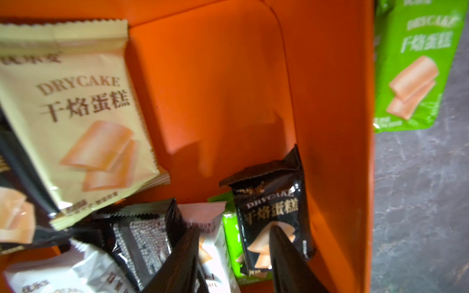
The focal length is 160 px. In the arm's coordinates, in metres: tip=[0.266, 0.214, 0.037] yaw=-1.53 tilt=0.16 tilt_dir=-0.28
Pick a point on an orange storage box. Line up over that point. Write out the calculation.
Orange storage box: pixel (253, 75)
Going straight down, the gripper lands at: (232, 229)
Offset right in the picture ≈ 0.012 m
Offset up in the picture ≈ 0.083 m
Picture right, in the arm's axes = (cos(yaw), sin(yaw)) = (cos(-1.53), sin(-1.53)) = (0.041, -0.999)
Picture up, in the arm's axes = (-sin(yaw), cos(yaw)) = (0.999, 0.041)
Move = offset right · picture right + offset up · picture up = 0.012 · (0.041, -0.999) + 0.083 · (0.999, 0.041) = (0.083, -0.009) m
Target = tip + move = (0.266, 0.214) + (0.083, -0.009) = (0.349, 0.205) m
Distance to move = √(0.083² + (-0.009)²) = 0.083 m
Lined up before moving (within 0.02 m)? 0.083 ≥ 0.02, so no
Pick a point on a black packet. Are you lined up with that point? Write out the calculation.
Black packet: pixel (267, 187)
Going straight down, the gripper lands at: (232, 229)
Offset right in the picture ≈ 0.019 m
Offset up in the picture ≈ 0.028 m
Picture right, in the arm's axes = (cos(yaw), sin(yaw)) = (cos(-1.53), sin(-1.53)) = (0.041, -0.999)
Picture up, in the arm's axes = (-sin(yaw), cos(yaw)) = (0.999, 0.041)
Move = offset right · picture right + offset up · picture up = 0.019 · (0.041, -0.999) + 0.028 · (0.999, 0.041) = (0.029, -0.018) m
Target = tip + move = (0.266, 0.214) + (0.029, -0.018) = (0.295, 0.196) m
Distance to move = √(0.029² + (-0.018)²) = 0.034 m
Lined up (within 0.02 m)? 0.034 ≥ 0.02, so no
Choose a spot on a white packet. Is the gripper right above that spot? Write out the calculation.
White packet: pixel (202, 215)
Going straight down, the gripper lands at: (232, 229)
Offset right in the picture ≈ -0.018 m
Offset up in the picture ≈ 0.010 m
Picture right, in the arm's axes = (cos(yaw), sin(yaw)) = (cos(-1.53), sin(-1.53)) = (0.041, -0.999)
Picture up, in the arm's axes = (-sin(yaw), cos(yaw)) = (0.999, 0.041)
Move = offset right · picture right + offset up · picture up = -0.018 · (0.041, -0.999) + 0.010 · (0.999, 0.041) = (0.009, 0.018) m
Target = tip + move = (0.266, 0.214) + (0.009, 0.018) = (0.275, 0.232) m
Distance to move = √(0.009² + 0.018²) = 0.02012 m
Lined up (within 0.02 m)? 0.02012 ≥ 0.02, so no
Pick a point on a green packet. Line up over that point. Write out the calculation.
Green packet: pixel (417, 26)
Going straight down, the gripper lands at: (232, 229)
Offset right in the picture ≈ 0.097 m
Offset up in the picture ≈ 0.105 m
Picture right, in the arm's axes = (cos(yaw), sin(yaw)) = (cos(-1.53), sin(-1.53)) = (0.041, -0.999)
Picture up, in the arm's axes = (-sin(yaw), cos(yaw)) = (0.999, 0.041)
Move = offset right · picture right + offset up · picture up = 0.097 · (0.041, -0.999) + 0.105 · (0.999, 0.041) = (0.109, -0.093) m
Target = tip + move = (0.266, 0.214) + (0.109, -0.093) = (0.375, 0.121) m
Distance to move = √(0.109² + (-0.093)²) = 0.143 m
Lined up before moving (within 0.02 m)? 0.143 ≥ 0.02, so no
